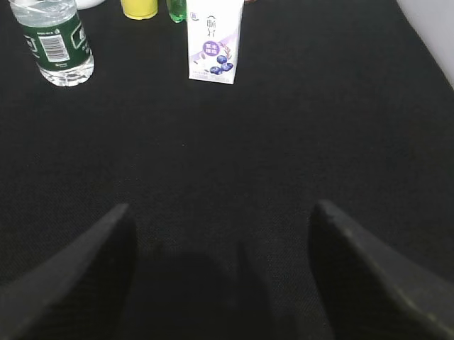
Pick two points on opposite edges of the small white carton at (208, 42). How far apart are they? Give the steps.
True size ≈ 5.1 cm
Endpoints: (188, 42), (238, 42)
Apparent size = 238 - 188 = 50 px
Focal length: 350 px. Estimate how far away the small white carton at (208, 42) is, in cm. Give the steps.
Distance from the camera = focal length · true size / apparent size = 350 · 5.1 / 50 = 35.7 cm
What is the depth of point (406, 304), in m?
0.068
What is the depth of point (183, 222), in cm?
27.9
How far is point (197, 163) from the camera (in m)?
0.317
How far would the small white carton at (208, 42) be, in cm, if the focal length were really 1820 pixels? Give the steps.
Distance from the camera = focal length · true size / apparent size = 1820 · 5.1 / 50 = 185.6 cm
